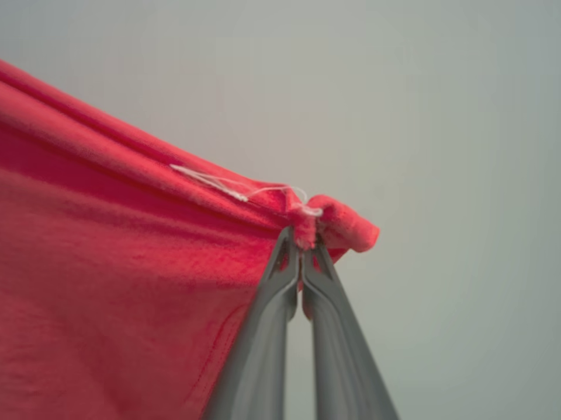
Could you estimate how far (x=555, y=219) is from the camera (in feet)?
1.127

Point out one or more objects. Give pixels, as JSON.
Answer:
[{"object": "loose white thread", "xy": [239, 196]}, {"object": "garment", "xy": [62, 280]}]

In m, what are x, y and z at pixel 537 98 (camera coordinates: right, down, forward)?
(0.317, -0.137, 0.333)

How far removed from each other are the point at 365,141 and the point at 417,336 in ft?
1.006

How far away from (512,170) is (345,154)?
8.26 inches

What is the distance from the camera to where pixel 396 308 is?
1.416 feet

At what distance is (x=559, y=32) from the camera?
1.115 feet

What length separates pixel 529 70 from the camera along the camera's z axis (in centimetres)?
33.7

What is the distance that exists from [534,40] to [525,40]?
0.039 ft

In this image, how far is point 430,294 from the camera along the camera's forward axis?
42.2cm

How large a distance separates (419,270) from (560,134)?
0.813ft

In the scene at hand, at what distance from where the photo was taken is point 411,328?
0.430 meters

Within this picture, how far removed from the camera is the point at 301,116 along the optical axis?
42.3 cm

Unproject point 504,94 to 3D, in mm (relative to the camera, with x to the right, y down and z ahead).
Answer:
(276, -142, 337)

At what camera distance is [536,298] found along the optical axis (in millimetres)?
375

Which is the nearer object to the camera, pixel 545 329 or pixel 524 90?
pixel 524 90
